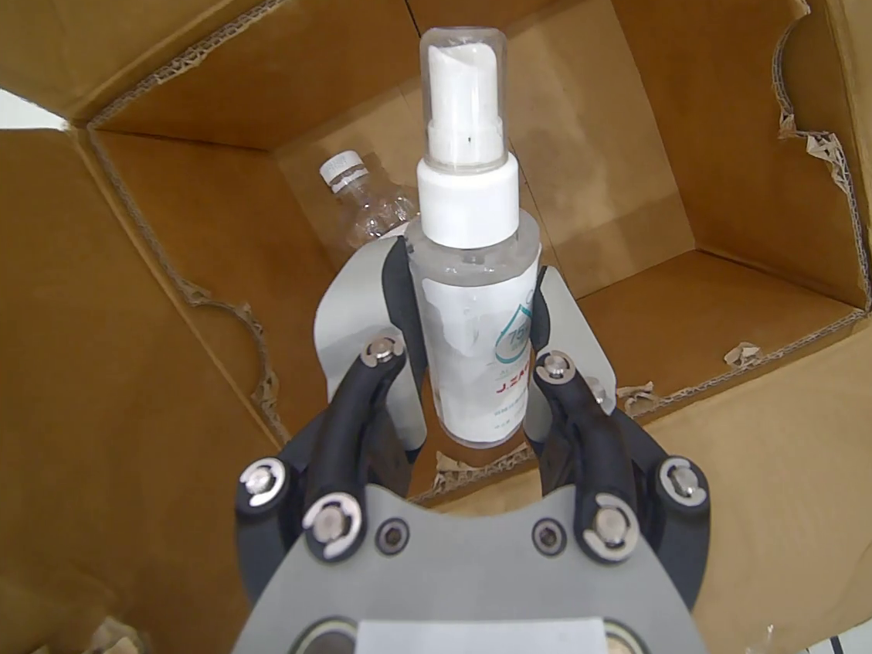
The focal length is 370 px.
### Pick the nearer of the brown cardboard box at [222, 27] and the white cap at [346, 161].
the brown cardboard box

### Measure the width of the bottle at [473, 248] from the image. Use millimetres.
39 millimetres

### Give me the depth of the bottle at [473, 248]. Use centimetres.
10.0 centimetres

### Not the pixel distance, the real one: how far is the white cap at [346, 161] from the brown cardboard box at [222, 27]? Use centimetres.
11.8 centimetres

